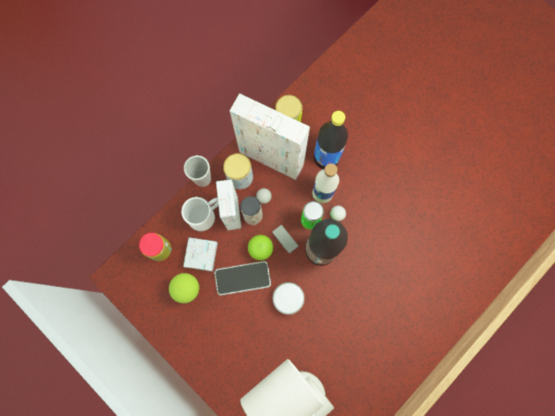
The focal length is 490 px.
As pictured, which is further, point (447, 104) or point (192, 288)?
point (447, 104)

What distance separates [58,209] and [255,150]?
1.27 m

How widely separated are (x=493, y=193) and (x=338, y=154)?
482 mm

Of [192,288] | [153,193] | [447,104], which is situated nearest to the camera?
[192,288]

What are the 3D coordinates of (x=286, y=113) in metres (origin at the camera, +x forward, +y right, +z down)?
(1.357, 0.025, -0.262)

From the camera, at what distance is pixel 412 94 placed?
1487mm

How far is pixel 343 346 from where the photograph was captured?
132.8cm

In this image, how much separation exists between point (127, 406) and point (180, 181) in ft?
4.38

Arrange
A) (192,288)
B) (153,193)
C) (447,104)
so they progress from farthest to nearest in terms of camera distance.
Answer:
(153,193) → (447,104) → (192,288)

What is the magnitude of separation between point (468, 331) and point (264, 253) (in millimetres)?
587

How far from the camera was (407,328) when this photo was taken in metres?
1.34

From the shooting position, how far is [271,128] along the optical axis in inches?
45.08

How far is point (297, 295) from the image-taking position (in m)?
1.32

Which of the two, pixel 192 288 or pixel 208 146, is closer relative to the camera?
pixel 192 288

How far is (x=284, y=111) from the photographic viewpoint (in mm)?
1359

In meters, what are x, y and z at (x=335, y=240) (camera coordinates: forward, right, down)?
(1.106, 0.130, 0.073)

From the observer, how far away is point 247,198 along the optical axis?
1280 mm

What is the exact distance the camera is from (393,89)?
1.49m

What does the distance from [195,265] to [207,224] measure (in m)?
0.12

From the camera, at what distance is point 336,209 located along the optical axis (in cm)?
136.9

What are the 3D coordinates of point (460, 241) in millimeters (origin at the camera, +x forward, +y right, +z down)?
(1389, 515, 94)

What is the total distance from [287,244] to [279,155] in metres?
0.26

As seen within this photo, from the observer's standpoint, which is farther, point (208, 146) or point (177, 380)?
point (208, 146)
